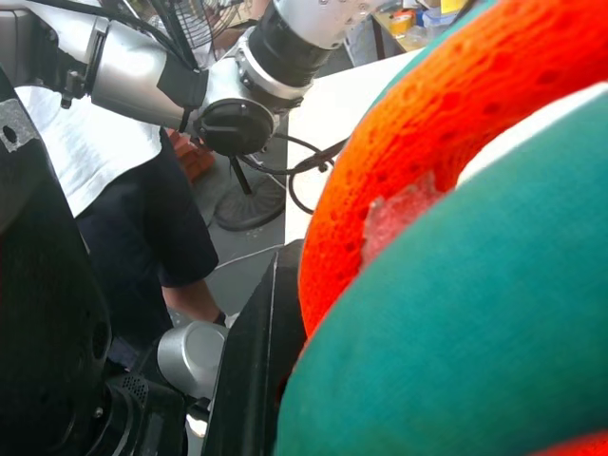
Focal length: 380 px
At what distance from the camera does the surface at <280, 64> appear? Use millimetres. 255 millimetres
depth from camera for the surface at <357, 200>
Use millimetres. 59 millimetres
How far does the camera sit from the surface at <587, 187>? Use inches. 1.5 inches
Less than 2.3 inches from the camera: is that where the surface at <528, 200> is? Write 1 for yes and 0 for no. 1
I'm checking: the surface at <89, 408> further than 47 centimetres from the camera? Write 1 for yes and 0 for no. 0
